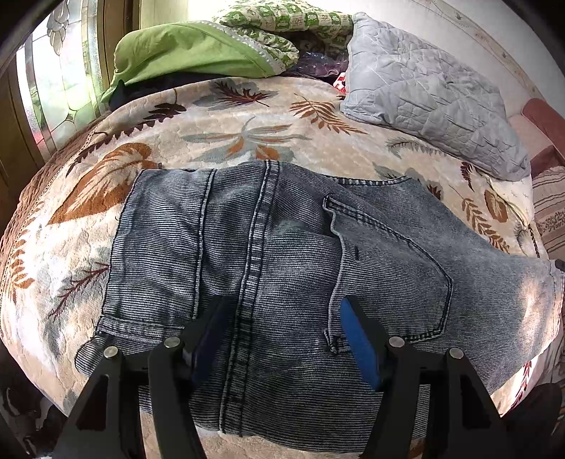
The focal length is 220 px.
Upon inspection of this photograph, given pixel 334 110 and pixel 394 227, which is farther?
pixel 334 110

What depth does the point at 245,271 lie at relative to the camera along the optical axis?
0.123 m

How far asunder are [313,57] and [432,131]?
395 mm

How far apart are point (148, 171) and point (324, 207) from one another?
148 millimetres

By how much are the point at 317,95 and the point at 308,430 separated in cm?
56.4

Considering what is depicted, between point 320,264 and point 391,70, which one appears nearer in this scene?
point 320,264

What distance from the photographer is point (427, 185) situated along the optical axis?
30.7cm

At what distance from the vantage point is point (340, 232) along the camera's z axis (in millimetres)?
148

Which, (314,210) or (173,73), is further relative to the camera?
(173,73)

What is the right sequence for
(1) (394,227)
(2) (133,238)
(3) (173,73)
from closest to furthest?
(2) (133,238)
(1) (394,227)
(3) (173,73)

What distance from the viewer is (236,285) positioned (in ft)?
0.390

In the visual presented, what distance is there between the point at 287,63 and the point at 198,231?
50.9 centimetres

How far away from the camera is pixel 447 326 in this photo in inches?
4.90

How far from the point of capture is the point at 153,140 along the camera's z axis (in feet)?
0.787

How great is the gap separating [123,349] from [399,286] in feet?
0.592

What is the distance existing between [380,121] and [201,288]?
0.488 meters

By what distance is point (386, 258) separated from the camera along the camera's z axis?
14.7 cm

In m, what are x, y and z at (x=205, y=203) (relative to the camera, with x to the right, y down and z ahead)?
(-0.050, -0.017, 0.136)

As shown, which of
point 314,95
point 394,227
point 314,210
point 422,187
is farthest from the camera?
point 314,95

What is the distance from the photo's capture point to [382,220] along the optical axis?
0.624 feet

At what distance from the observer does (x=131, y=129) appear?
0.876 ft

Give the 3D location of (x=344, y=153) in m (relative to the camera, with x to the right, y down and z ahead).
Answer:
(0.091, -0.114, 0.303)

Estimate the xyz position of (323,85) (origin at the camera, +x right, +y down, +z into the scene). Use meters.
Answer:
(0.105, -0.374, 0.475)
